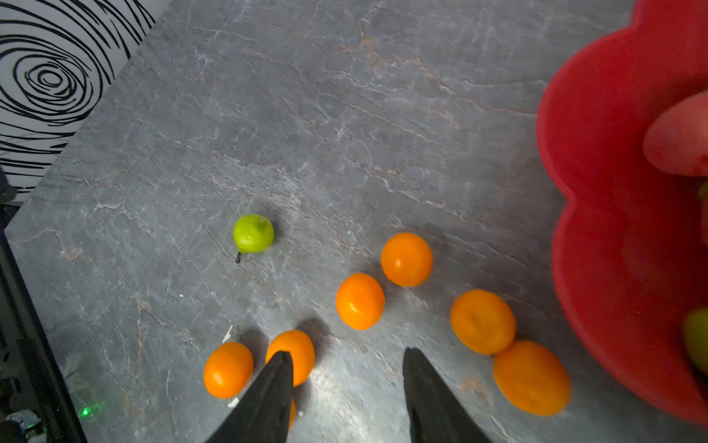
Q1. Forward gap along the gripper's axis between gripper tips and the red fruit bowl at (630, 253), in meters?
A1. 0.058

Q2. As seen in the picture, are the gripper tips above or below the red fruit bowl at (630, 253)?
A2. below

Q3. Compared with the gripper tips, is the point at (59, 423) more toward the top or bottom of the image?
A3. bottom

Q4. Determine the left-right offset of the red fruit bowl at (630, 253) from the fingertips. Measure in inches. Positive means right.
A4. 6.4

